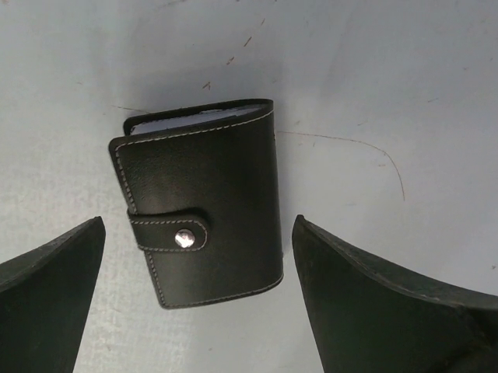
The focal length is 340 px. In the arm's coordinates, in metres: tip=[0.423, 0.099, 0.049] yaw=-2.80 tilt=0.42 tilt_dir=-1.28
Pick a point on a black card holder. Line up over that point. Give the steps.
Black card holder: pixel (194, 153)
Spot straight below the gripper: (196, 213)
Offset right in the picture ≈ -0.001 m
Offset up in the picture ≈ 0.029 m
Picture right, in the arm's axes = (cos(yaw), sin(yaw)) = (cos(-2.80), sin(-2.80)) = (-0.942, -0.335)
Picture up, in the arm's axes = (-sin(yaw), cos(yaw)) = (0.335, -0.942)
Move = offset right × picture right + offset up × picture up = -0.001 × (-0.942, -0.335) + 0.029 × (0.335, -0.942) = (0.011, -0.027) m
New position = tip + move = (0.423, 0.099) + (0.011, -0.027) = (0.434, 0.072) m
Distance to move = √(0.011² + (-0.027)²) = 0.029 m
Lined up before moving (within 0.02 m)? 0.029 ≥ 0.02, so no
